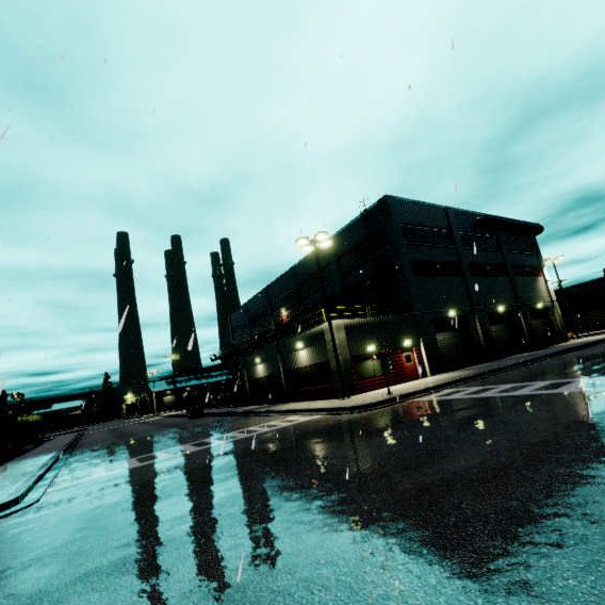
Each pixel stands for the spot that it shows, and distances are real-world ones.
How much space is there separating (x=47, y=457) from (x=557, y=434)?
2446 cm

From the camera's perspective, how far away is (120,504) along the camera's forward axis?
7.44 meters

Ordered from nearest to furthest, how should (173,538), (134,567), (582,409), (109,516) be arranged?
(134,567), (173,538), (109,516), (582,409)

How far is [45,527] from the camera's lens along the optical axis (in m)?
6.83

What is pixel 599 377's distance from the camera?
11.4 metres

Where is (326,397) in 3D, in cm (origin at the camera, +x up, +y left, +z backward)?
(-650, -168, -2269)

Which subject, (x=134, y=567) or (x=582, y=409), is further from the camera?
(x=582, y=409)

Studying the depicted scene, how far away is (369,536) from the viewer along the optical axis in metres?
3.81

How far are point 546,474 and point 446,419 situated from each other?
5.21m

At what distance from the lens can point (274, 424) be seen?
16.5 metres

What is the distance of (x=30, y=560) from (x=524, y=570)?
670cm

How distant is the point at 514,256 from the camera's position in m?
36.9

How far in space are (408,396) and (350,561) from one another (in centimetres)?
1358

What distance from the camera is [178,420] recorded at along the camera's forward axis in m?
38.1

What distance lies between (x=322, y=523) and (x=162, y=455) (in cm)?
1125

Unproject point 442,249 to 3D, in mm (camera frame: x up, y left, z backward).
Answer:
(4640, -12695, -30290)

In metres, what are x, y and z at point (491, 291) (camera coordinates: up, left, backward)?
(0.98, -18.56, -32.53)

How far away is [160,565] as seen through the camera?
4.20 meters

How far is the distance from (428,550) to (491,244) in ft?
124

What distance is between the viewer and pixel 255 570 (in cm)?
361

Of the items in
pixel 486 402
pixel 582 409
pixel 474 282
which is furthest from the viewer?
pixel 474 282

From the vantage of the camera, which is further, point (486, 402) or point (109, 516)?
point (486, 402)

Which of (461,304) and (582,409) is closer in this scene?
(582,409)
